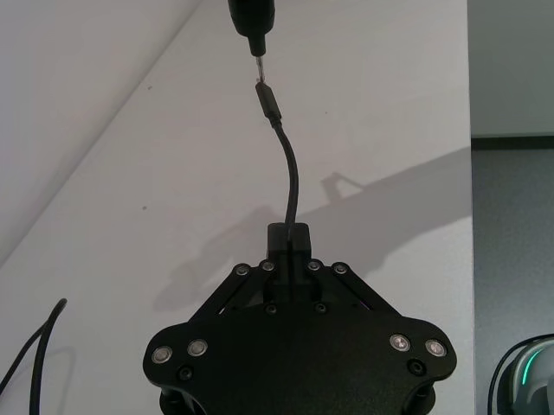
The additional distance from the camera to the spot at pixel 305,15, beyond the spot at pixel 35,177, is 99 mm.
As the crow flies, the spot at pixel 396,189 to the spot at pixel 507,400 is 717 mm.
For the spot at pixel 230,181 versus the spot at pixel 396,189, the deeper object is the spot at pixel 230,181.
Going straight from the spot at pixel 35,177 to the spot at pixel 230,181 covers 289 mm.
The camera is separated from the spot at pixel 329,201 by 313 mm.
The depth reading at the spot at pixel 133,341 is 290 mm.
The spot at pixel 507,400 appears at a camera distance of 724 mm.
